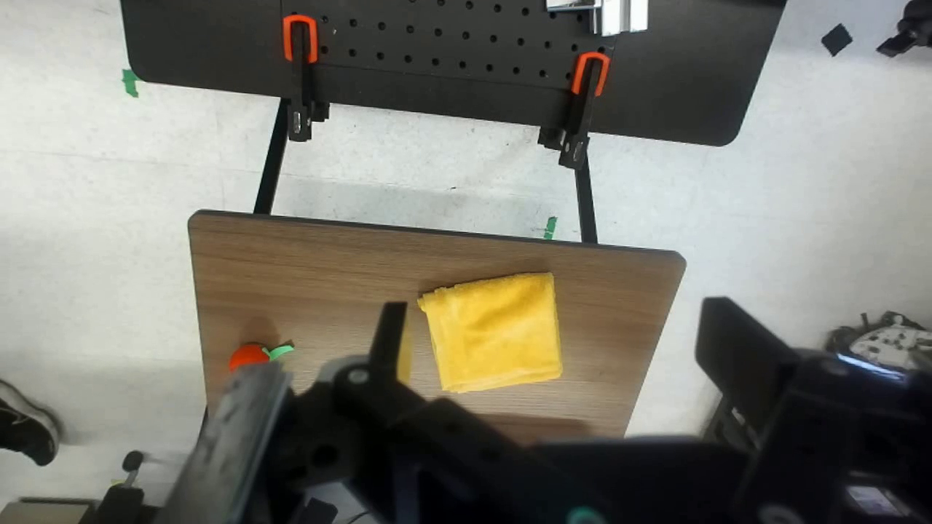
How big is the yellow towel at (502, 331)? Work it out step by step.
True size ≈ 17.0 cm
Opposite edges: (431, 342), (557, 323)
Apparent size = √((557 - 431)² + (342 - 323)²) = 127 px
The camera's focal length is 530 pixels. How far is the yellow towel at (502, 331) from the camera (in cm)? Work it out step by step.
Distance = focal length · true size / apparent size = 530 · 17.0 / 127 = 70.9 cm
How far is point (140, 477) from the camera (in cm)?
180.4
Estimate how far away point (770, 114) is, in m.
1.26
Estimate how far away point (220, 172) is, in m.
1.32
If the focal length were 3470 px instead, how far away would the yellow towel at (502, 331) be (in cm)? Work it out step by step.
Distance = focal length · true size / apparent size = 3470 · 17.0 / 127 = 464.5 cm
